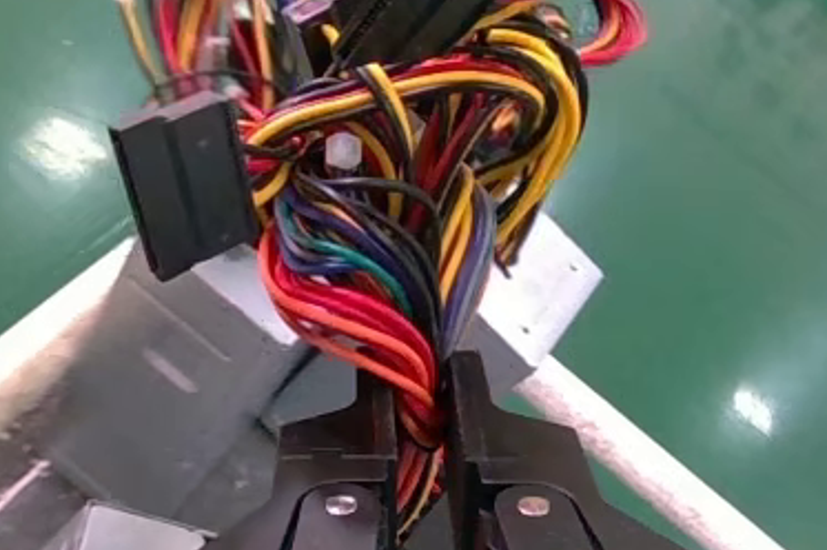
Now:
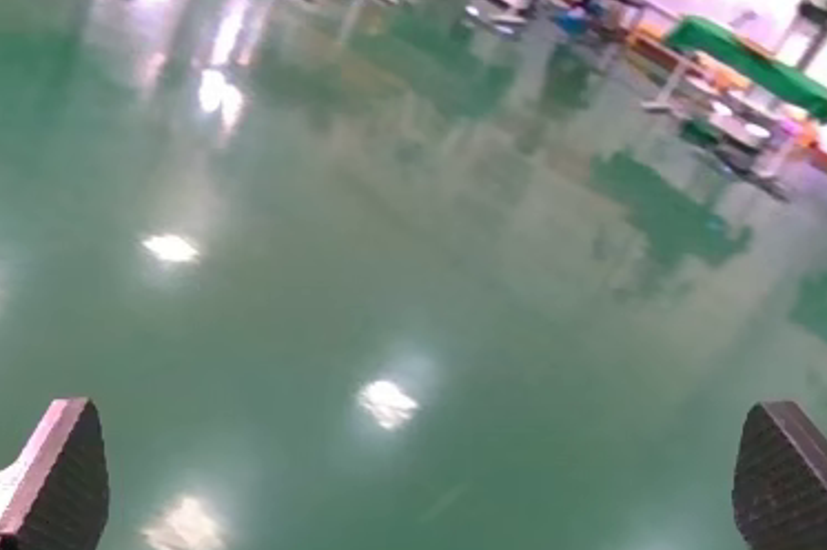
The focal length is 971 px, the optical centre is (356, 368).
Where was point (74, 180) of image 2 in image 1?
out of view
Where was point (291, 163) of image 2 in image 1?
out of view
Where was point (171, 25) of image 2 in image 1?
out of view
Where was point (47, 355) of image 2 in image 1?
out of view
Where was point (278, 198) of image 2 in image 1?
out of view
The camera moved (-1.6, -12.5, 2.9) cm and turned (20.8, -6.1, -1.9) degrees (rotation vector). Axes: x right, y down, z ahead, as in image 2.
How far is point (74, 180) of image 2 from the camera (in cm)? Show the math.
Match in image 1: out of view, so can't triangulate
Estimated depth ≈ 268.1 cm
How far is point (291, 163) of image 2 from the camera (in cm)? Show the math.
Match in image 1: out of view, so can't triangulate
Estimated depth ≈ 331.4 cm
